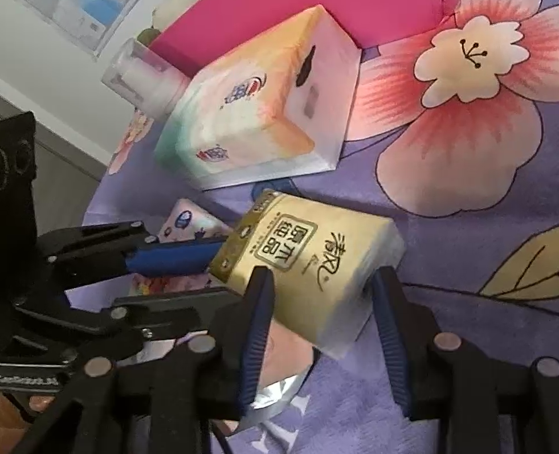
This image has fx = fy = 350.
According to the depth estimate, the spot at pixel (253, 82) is 16 centimetres from the camera.
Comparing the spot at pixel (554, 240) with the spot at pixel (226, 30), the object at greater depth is the spot at pixel (226, 30).
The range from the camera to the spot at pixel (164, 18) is 28 centimetres.
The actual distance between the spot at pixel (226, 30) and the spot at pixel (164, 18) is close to 11 centimetres.
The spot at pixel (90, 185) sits 136 centimetres from the camera.
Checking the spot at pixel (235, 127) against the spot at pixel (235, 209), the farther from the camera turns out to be the spot at pixel (235, 209).
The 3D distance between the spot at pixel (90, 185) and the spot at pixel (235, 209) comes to 140 centimetres.
